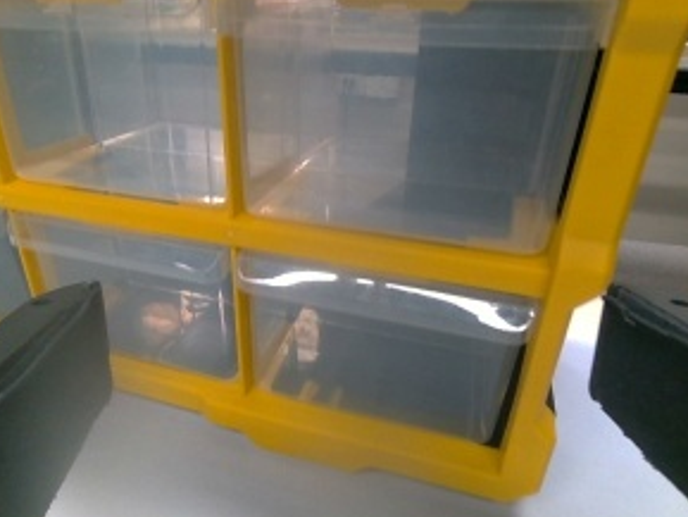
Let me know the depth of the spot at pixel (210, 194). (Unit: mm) Approx. 210 millimeters.
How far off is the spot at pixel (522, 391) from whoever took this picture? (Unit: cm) Approx. 20.2 centimeters.
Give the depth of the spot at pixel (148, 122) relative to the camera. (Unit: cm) Approx. 20.5 centimeters.
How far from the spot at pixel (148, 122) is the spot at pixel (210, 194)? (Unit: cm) Approx. 3.8 centimeters.
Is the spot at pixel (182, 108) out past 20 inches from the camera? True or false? False.
